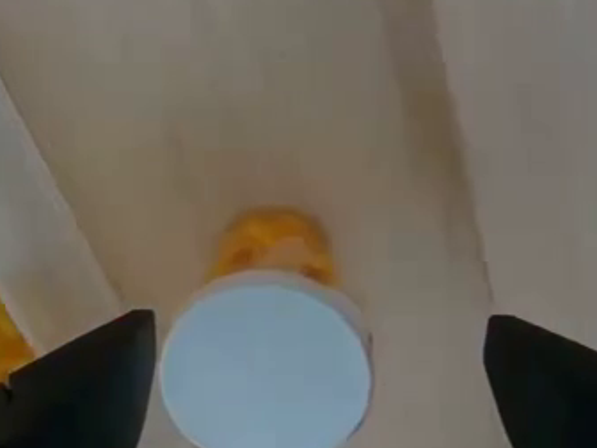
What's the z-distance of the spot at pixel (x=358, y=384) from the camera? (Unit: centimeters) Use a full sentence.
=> Seen from the camera, the spot at pixel (x=358, y=384) lies at a depth of 12.0 cm.
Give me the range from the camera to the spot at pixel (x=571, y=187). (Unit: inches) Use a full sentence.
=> Along the camera's viewing axis, the spot at pixel (x=571, y=187) is 7.0 in out.
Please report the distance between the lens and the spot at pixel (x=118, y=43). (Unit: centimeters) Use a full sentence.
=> The spot at pixel (x=118, y=43) lies at roughly 16.4 cm from the camera.
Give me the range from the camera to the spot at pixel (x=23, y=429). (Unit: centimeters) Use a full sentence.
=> The distance between the lens and the spot at pixel (x=23, y=429) is 6.2 cm.
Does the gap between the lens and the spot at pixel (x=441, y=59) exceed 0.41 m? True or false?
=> false
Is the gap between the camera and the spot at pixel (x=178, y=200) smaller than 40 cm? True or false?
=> true
